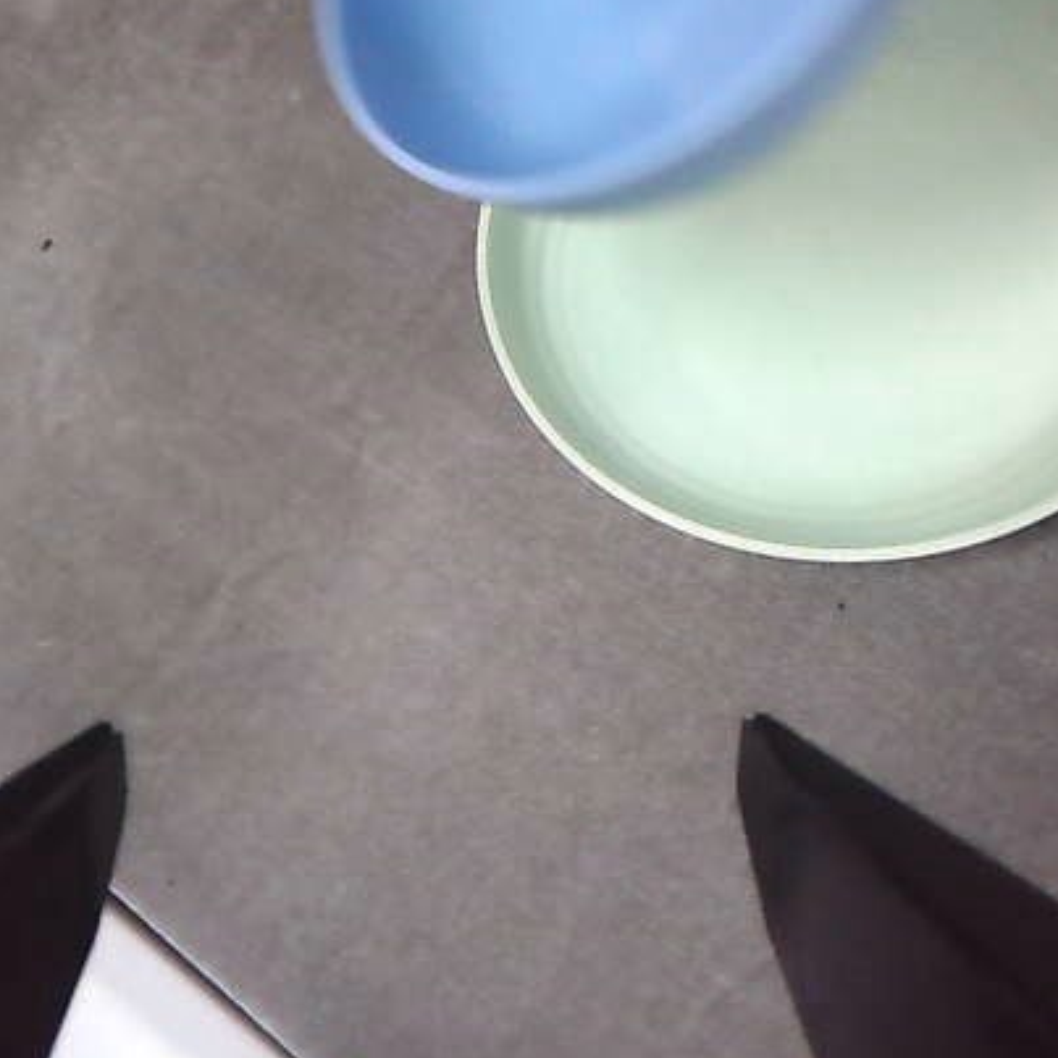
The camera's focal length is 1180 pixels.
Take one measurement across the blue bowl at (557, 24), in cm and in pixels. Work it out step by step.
Real size ~ 12.7 cm
Edge pixels: (318, 27), (870, 27)
Size in pixels = 870 - 318 = 552 px
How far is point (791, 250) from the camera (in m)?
0.36
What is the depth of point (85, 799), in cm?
10.9
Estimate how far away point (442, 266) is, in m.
0.38
